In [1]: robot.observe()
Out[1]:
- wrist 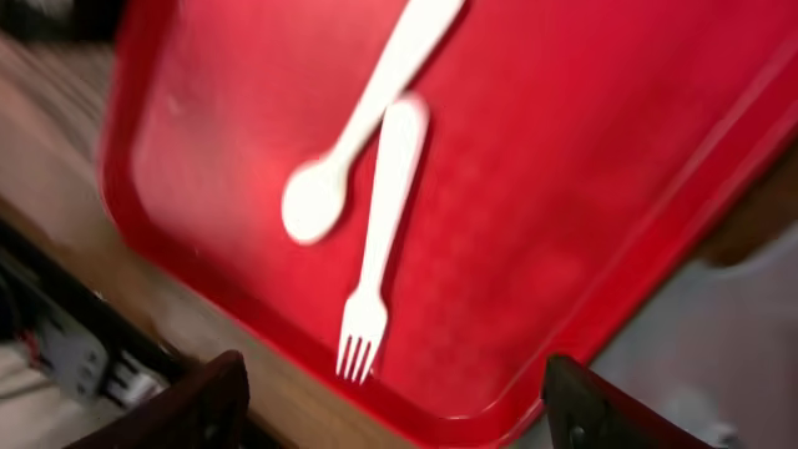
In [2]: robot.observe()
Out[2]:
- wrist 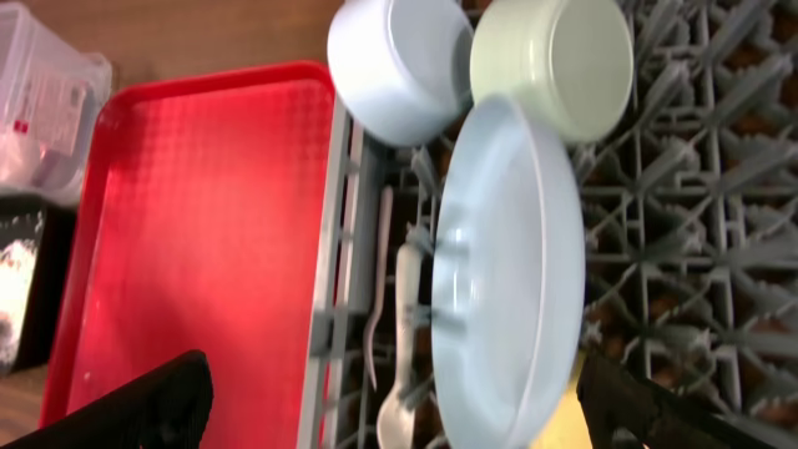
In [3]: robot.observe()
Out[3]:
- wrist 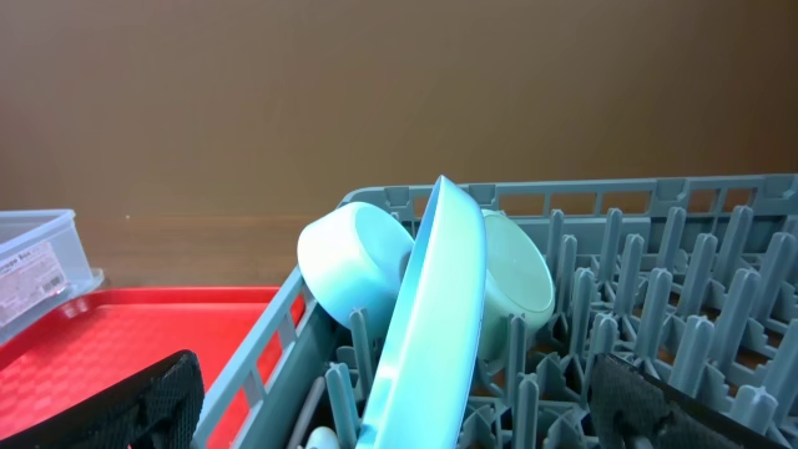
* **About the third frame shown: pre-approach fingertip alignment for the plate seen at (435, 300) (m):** right 0.011, up 0.004
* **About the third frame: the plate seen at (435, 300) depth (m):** 0.115
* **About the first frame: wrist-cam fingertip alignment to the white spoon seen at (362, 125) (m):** left 0.018, up 0.030
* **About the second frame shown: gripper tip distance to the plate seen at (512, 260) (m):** 0.159
